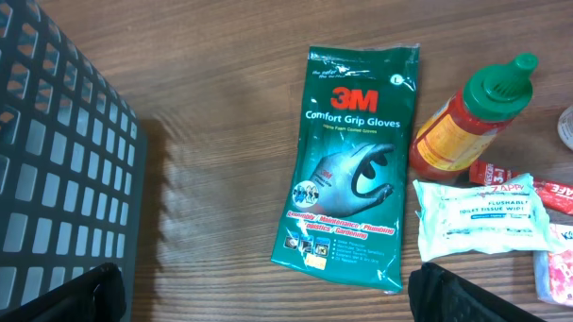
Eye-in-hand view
Taking image rows numbered from the bottom, is the row of the green ribbed lid minus the row of the white packet at (x=490, y=220) positive or negative? Format: JSON

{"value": "positive"}

Camera's-eye view: which sideways move, right or left, would risk hitting the bottle at (x=456, y=135)? Format: JSON

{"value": "right"}

When a scanner sweeps this picture from top to bottom, does it reach the green ribbed lid later than the white packet at (x=490, y=220)? Format: JSON

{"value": "no"}

Does the left half of the photo contain less or more of the green ribbed lid than the right half? Format: JSON

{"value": "less"}

